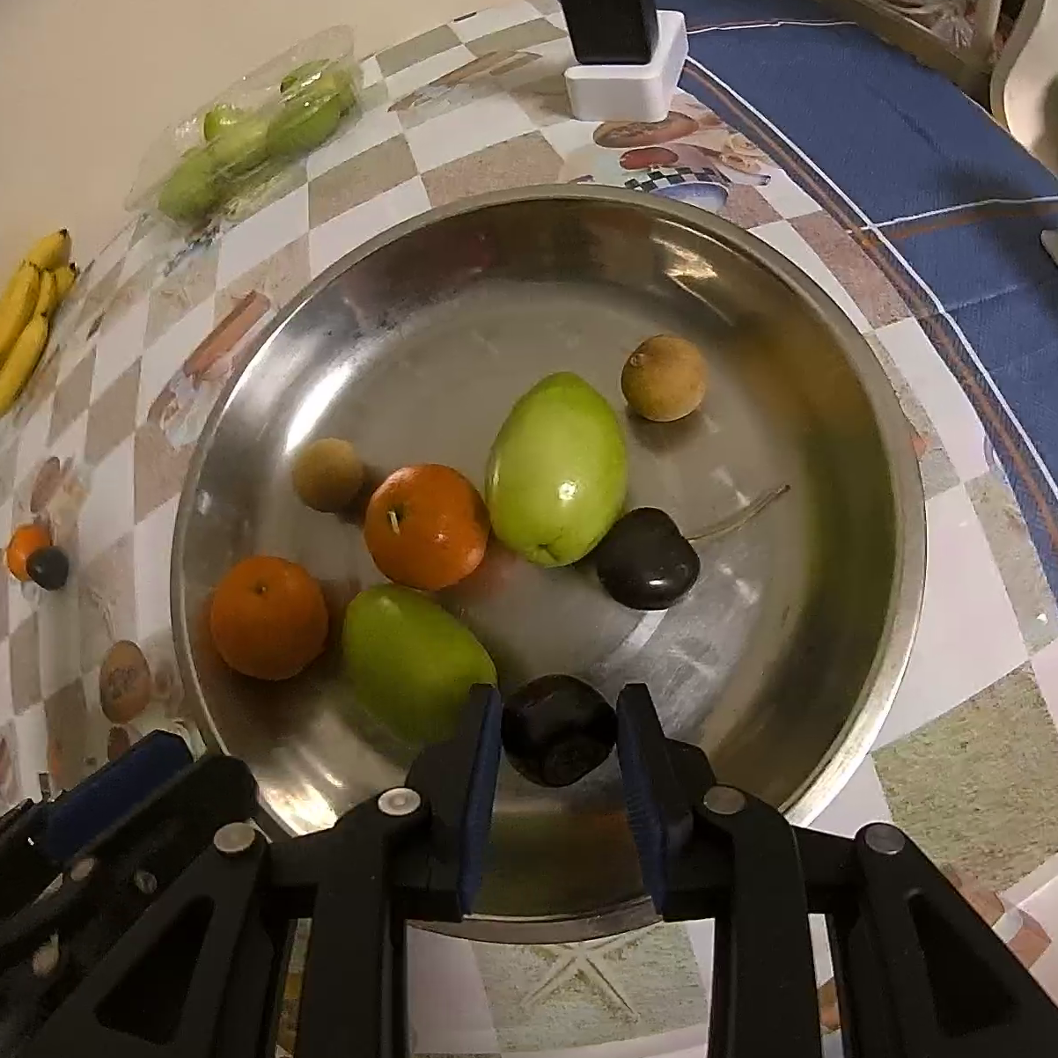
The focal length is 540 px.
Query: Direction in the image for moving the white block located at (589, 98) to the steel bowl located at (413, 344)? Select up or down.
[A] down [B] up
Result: [A] down
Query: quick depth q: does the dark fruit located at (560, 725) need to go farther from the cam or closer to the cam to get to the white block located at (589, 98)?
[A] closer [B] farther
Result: [B] farther
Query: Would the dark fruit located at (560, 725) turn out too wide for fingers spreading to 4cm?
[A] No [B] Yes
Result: [A] No
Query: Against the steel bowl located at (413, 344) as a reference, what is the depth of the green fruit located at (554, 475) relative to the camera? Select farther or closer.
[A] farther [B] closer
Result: [B] closer
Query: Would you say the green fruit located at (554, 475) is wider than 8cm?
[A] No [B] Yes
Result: [A] No
